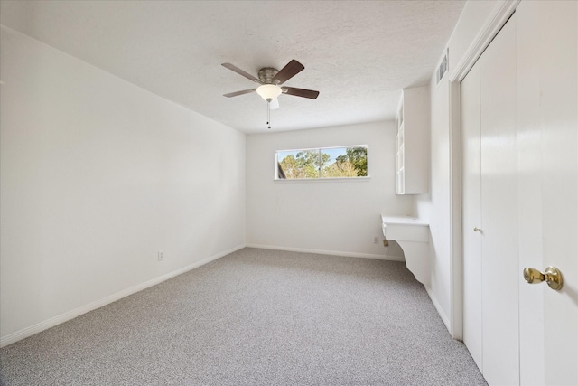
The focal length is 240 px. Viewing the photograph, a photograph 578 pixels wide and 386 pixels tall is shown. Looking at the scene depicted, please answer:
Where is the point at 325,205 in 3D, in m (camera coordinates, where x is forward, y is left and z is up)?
(4.41, -0.69, -0.24)

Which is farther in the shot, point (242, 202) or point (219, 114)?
point (242, 202)

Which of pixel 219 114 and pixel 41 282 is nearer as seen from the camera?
pixel 41 282

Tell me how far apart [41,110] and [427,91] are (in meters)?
3.78

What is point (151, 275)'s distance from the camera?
293 centimetres

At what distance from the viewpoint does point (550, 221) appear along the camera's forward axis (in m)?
0.79

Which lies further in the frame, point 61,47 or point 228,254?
point 228,254

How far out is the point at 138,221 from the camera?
2777 mm

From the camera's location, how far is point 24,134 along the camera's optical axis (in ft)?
6.10

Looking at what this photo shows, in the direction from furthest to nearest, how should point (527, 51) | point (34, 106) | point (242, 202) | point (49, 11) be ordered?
point (242, 202), point (34, 106), point (49, 11), point (527, 51)

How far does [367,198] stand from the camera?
416 cm

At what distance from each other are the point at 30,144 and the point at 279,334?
2.52 m

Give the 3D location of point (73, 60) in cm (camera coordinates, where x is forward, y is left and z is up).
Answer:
(216, 198, 122)

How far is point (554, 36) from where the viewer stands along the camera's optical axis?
0.77m

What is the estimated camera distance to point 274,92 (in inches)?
89.8

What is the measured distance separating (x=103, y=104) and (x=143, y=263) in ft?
5.94

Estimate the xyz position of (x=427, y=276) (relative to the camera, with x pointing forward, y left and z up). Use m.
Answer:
(2.62, -1.54, -0.92)

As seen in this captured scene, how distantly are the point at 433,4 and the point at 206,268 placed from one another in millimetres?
3796

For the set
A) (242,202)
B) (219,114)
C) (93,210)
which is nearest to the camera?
(93,210)

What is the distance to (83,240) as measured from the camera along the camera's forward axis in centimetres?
224

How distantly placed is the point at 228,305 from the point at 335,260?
6.89 ft

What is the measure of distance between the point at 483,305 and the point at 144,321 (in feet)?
8.49

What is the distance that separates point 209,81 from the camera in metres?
2.62
